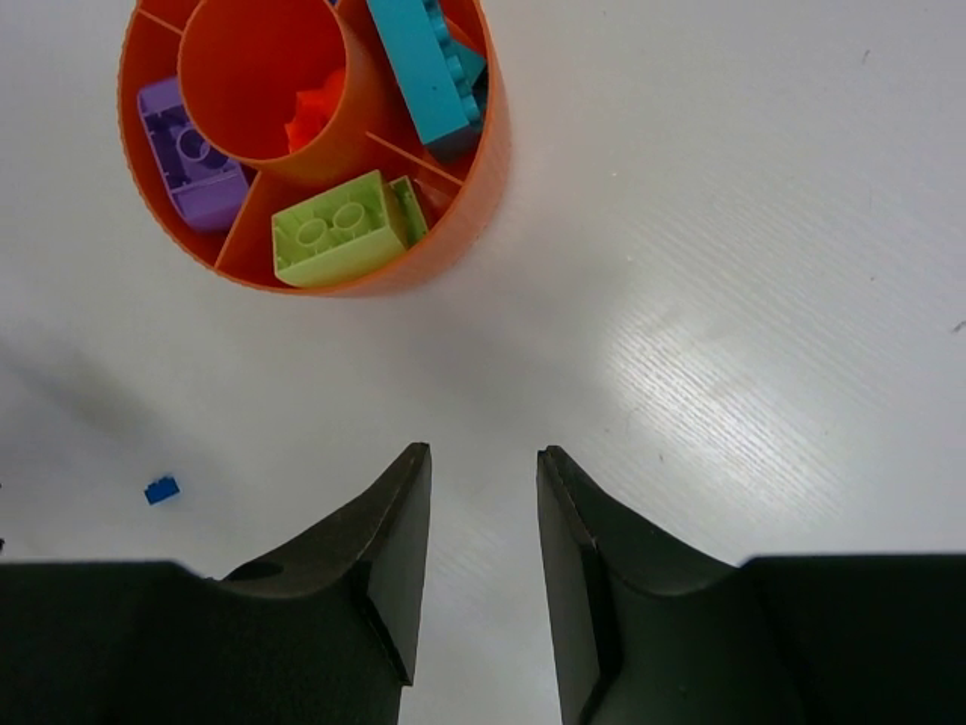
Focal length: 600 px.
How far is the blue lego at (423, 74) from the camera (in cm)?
21.8
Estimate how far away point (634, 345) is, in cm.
29.7
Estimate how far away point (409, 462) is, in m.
0.129
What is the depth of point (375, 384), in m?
0.319
